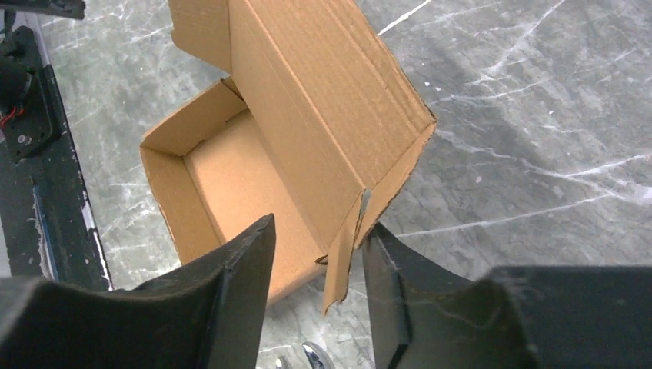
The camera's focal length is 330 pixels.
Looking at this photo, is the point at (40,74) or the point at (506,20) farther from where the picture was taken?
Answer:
The point at (40,74).
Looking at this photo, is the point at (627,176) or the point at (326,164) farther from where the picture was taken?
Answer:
The point at (627,176).
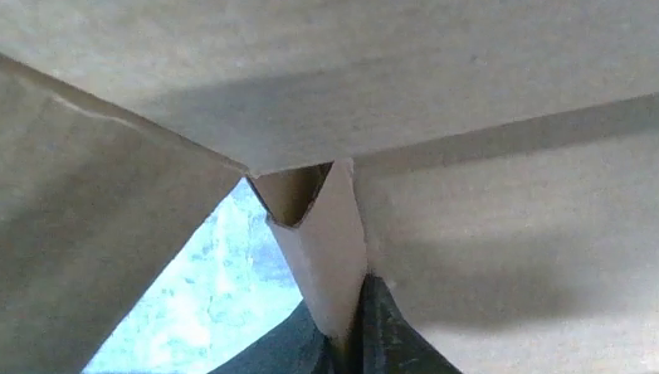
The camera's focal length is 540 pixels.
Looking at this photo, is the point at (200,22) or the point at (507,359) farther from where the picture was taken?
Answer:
The point at (507,359).
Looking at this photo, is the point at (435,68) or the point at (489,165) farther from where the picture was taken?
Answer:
The point at (489,165).
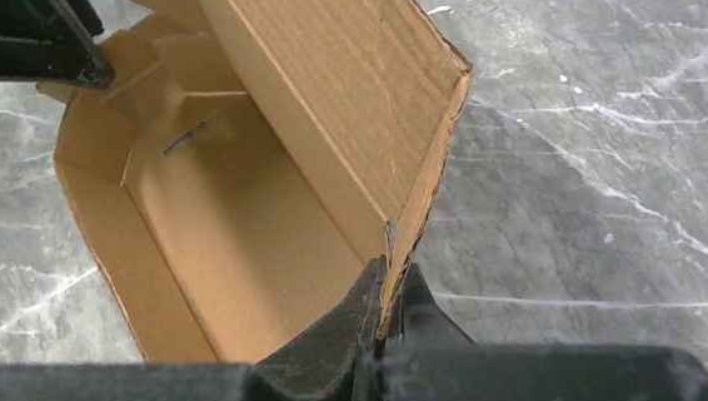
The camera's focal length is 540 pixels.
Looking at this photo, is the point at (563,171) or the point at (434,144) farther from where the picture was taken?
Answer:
The point at (563,171).
